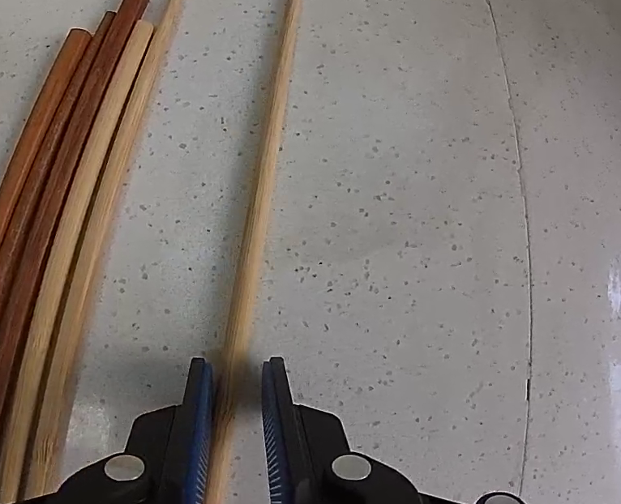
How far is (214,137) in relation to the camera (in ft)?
0.465

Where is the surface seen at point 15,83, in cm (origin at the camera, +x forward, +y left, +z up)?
(13.5, 9.4, 5.6)

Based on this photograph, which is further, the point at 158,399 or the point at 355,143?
the point at 355,143

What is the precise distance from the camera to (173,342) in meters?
0.129

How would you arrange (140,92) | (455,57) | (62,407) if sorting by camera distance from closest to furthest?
(62,407) → (140,92) → (455,57)

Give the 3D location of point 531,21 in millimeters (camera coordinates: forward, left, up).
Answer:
(173, -93, 91)

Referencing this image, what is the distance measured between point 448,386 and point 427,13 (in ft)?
0.417

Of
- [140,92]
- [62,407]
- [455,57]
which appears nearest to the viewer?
[62,407]

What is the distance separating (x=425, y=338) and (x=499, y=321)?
2.6 cm

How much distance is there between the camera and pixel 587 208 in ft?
0.522

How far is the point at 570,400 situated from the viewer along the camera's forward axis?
0.476ft

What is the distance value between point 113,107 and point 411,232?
9.5 centimetres

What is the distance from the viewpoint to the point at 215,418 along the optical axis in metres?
0.127

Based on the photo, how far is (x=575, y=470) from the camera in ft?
0.464

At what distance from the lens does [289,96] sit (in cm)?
14.8

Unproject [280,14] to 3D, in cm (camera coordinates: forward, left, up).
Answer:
(15.4, 0.8, 7.9)

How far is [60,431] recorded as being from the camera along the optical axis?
11.7 centimetres

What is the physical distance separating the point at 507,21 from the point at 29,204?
0.182 meters

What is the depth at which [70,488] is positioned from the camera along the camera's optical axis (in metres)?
0.066

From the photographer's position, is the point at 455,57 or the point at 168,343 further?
the point at 455,57

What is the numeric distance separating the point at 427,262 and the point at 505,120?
60 mm

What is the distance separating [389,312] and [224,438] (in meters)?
0.058
